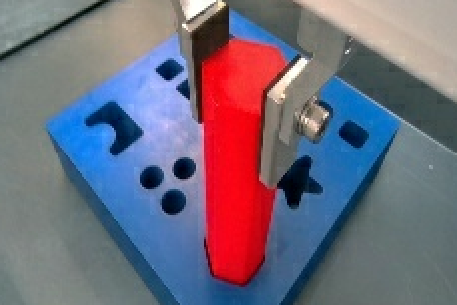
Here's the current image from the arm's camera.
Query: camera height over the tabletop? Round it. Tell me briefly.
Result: The lens's height over the tabletop is 0.24 meters.
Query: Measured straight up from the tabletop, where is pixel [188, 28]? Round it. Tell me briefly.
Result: Pixel [188, 28] is 0.17 meters above the tabletop.
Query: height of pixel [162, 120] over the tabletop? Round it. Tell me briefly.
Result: Pixel [162, 120] is 0.05 meters above the tabletop.
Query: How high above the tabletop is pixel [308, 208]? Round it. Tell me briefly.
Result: Measured up from the tabletop, pixel [308, 208] is at 0.05 meters.
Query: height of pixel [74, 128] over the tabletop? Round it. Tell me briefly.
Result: Measured up from the tabletop, pixel [74, 128] is at 0.05 meters.
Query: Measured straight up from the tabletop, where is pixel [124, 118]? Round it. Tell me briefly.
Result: Relative to the tabletop, the height of pixel [124, 118] is 0.04 meters.
